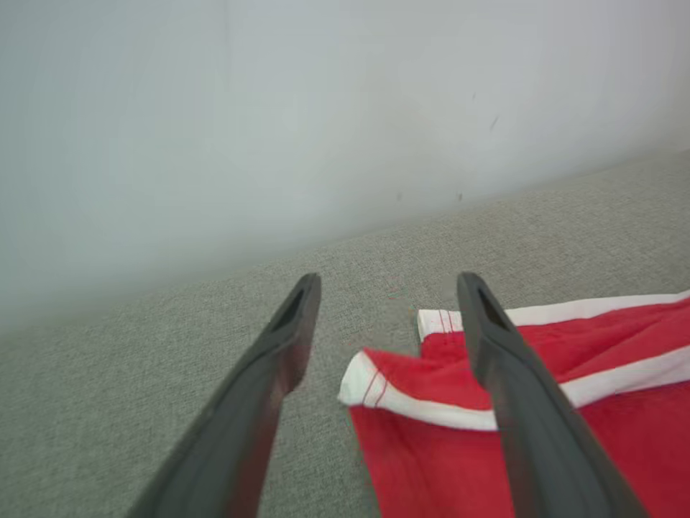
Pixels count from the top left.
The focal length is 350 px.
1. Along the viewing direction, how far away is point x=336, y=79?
27.9 centimetres.
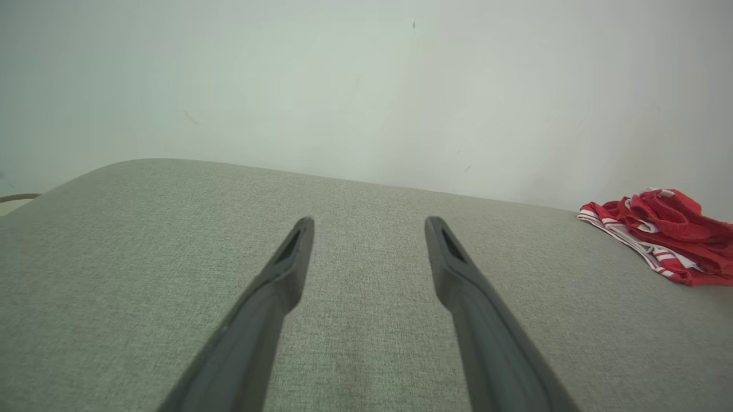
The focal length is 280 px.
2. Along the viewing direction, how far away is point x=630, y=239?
36.0 centimetres.
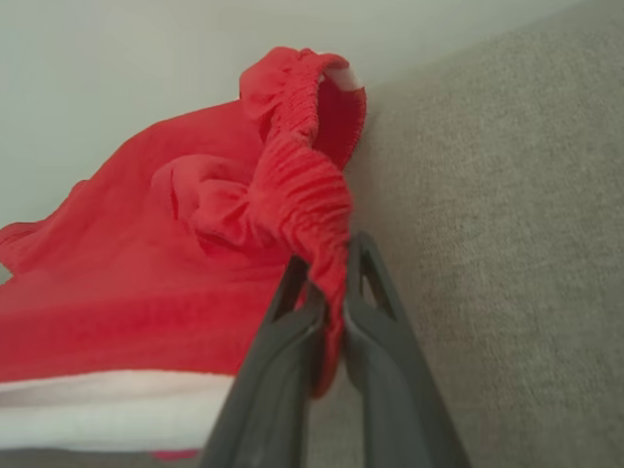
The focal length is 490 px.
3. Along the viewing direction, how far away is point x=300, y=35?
35.7 centimetres.
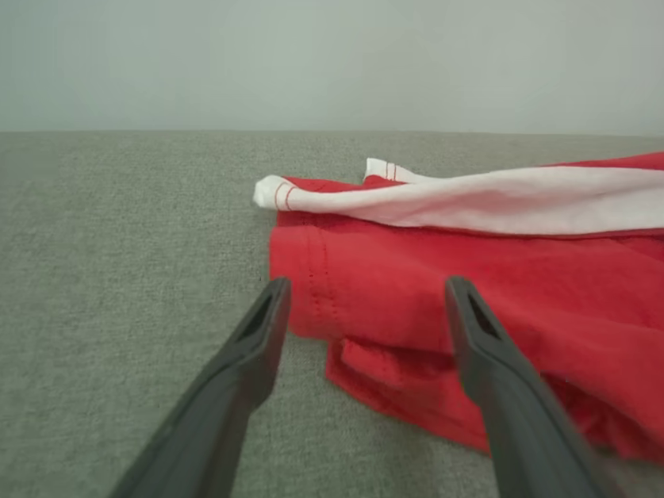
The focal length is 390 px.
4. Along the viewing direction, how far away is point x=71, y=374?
11.5 centimetres.
